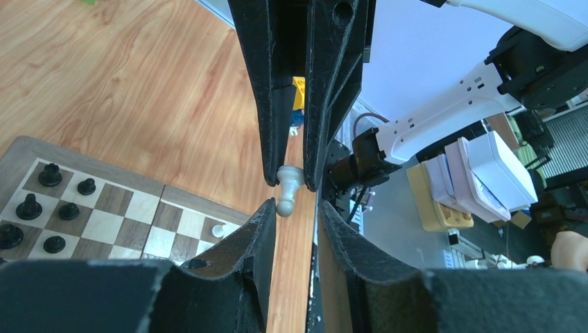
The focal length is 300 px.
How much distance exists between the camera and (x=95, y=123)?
0.36m

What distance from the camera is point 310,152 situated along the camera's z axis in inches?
5.58

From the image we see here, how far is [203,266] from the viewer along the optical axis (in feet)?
0.23

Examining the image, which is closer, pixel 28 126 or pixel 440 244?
pixel 28 126

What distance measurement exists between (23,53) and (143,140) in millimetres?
156

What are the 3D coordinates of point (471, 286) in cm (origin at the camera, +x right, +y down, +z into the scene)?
(1.9, 1.3, 3.3)

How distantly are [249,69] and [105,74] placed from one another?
0.36 metres

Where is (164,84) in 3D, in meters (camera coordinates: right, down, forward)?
(-0.203, -0.129, 0.450)

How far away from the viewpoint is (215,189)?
17.23 inches

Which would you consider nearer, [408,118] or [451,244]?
[408,118]

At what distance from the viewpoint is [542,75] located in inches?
13.02

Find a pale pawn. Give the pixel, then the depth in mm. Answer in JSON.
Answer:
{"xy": [285, 191], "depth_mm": 146}

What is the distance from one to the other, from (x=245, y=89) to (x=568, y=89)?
468mm

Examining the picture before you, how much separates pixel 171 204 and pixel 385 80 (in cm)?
63.8

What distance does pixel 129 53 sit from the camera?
43.2 cm

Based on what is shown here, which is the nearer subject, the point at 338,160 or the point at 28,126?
the point at 28,126

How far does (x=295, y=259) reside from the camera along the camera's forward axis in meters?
0.48

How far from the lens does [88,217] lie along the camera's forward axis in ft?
0.98
